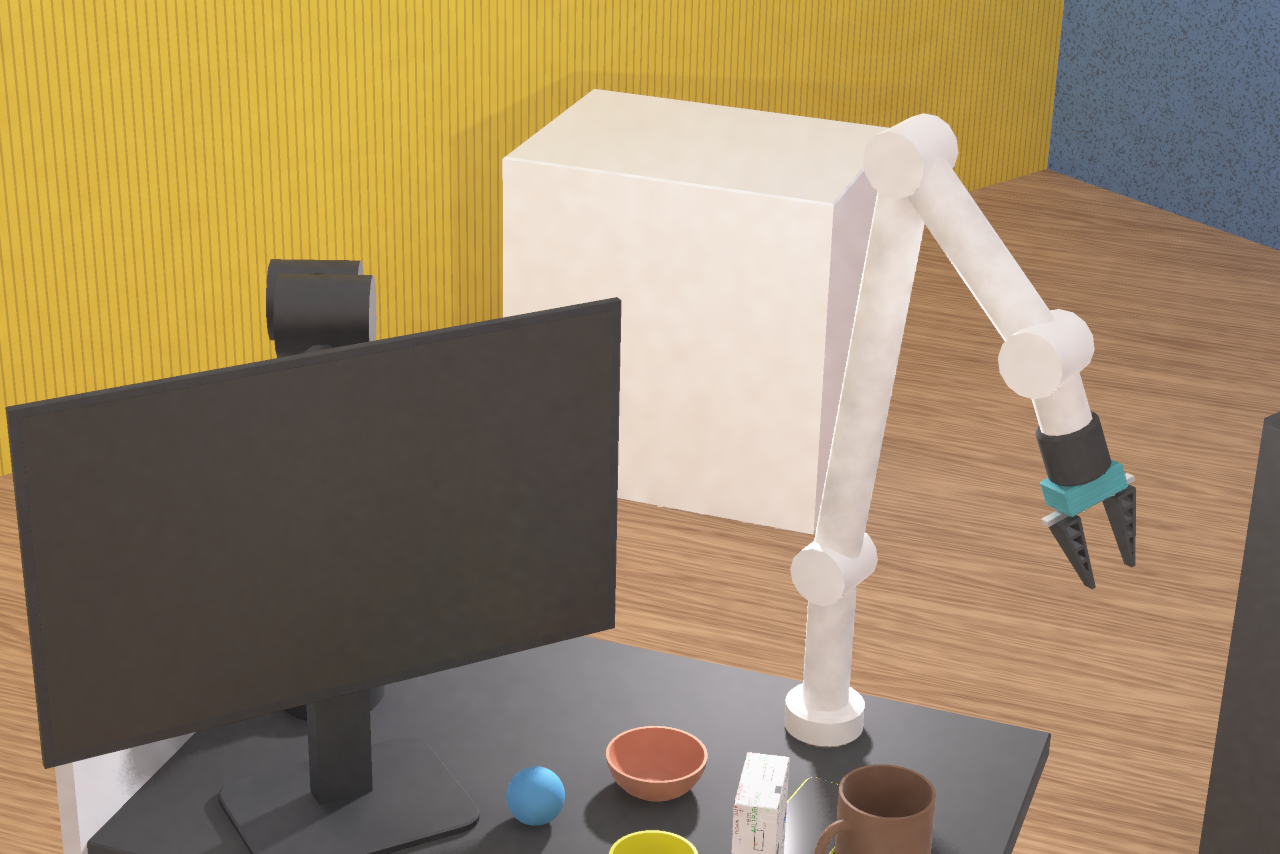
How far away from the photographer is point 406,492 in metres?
2.158

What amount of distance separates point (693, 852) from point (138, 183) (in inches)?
111.13

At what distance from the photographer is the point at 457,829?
2.240 meters

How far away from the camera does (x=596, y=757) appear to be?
2368mm

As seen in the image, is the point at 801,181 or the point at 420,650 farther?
the point at 801,181

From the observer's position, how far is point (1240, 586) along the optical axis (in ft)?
10.455

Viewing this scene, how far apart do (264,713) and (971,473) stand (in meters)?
2.723

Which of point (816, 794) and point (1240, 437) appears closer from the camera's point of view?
point (816, 794)

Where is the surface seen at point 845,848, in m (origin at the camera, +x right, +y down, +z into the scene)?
(0.188, 0.385, 2.142)

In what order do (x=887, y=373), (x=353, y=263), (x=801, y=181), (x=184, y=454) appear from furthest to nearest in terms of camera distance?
(x=801, y=181), (x=353, y=263), (x=887, y=373), (x=184, y=454)

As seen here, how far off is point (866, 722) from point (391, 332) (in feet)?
9.278

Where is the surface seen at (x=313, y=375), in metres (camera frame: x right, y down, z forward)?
(-0.288, -0.045, 2.063)

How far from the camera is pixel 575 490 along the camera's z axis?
2.248m

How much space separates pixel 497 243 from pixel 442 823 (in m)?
3.079

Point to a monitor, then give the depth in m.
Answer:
(319, 553), 2.139 m

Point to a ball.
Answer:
(535, 796)

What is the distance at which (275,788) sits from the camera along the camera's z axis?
2289mm

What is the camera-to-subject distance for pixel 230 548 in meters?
2.093

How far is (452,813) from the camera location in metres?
2.258
